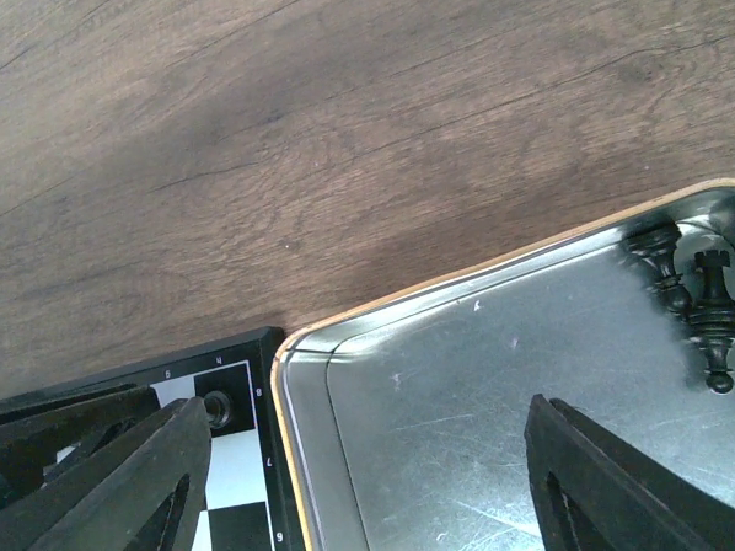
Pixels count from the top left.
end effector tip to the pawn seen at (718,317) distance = 0.151 m
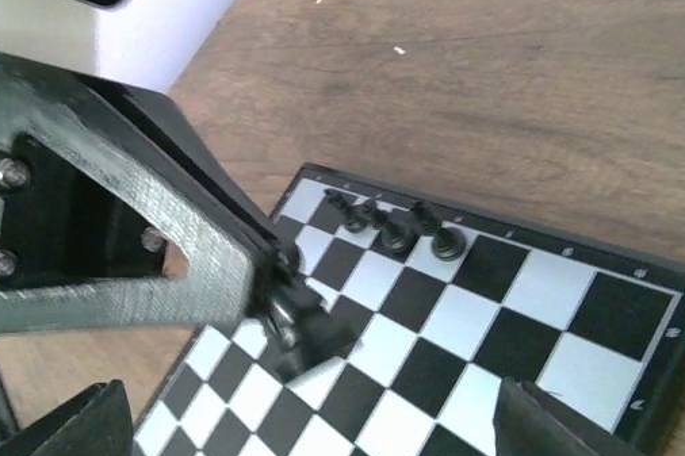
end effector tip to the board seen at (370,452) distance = 0.183 m
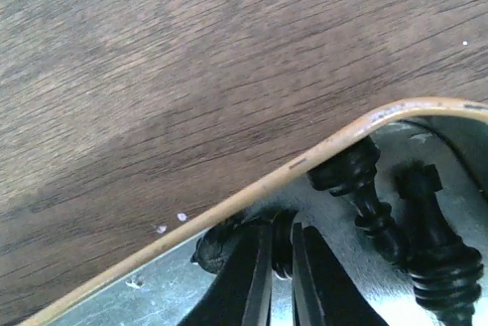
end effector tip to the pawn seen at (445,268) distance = 0.039 m
